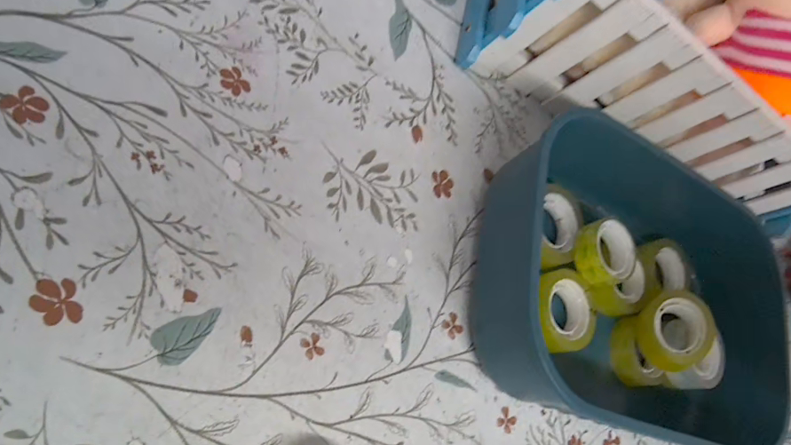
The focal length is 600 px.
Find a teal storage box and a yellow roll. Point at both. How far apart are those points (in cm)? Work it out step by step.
Teal storage box: at (632, 185), depth ≈ 41.1 cm
Yellow roll: at (674, 321), depth ≈ 41.7 cm
Offset across the image ≈ 9.4 cm
Depth offset = 41.7 − 41.1 = 0.6 cm
Total distance = √(offset across the image² + depth offset²) = √(9.4² + 0.6²) = 9.4 cm
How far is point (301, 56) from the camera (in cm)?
31.6
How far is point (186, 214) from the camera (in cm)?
27.0
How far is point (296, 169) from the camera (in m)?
0.304
